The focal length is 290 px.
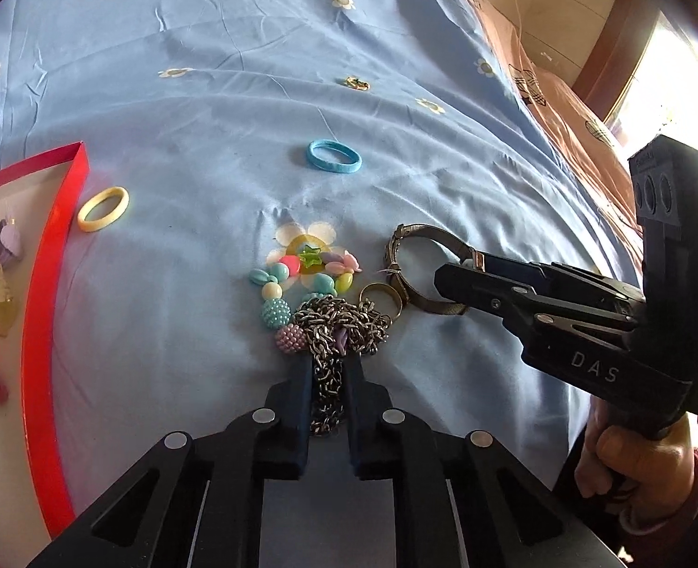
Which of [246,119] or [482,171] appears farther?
[482,171]

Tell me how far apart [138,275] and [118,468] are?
0.09 meters

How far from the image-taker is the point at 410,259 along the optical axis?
168 mm

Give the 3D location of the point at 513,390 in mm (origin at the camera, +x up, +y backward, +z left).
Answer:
(-55, -127, -87)

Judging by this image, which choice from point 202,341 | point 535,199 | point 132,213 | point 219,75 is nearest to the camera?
point 202,341

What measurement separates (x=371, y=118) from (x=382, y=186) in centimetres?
9.4

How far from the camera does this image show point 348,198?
0.603 ft

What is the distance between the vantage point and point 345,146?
20.5cm

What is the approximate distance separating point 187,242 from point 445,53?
24.17 inches

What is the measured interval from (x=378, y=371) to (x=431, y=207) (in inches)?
5.17

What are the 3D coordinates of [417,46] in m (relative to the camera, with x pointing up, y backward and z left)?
(0.476, -0.425, -0.150)

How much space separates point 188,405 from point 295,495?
54 mm

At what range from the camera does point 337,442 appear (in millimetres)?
101

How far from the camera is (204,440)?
6.6cm

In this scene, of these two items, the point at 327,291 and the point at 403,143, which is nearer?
the point at 327,291

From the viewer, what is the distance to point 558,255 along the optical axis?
0.714 ft

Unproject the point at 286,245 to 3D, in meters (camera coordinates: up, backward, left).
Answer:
(0.021, -0.153, 0.033)

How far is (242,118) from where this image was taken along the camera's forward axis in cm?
19.7

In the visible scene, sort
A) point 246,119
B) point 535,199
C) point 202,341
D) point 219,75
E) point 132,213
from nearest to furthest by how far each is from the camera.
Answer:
point 202,341 → point 132,213 → point 246,119 → point 219,75 → point 535,199

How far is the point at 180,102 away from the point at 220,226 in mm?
152

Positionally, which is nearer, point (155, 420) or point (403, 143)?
point (155, 420)

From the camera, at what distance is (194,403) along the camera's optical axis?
95mm

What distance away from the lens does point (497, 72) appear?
0.43 m
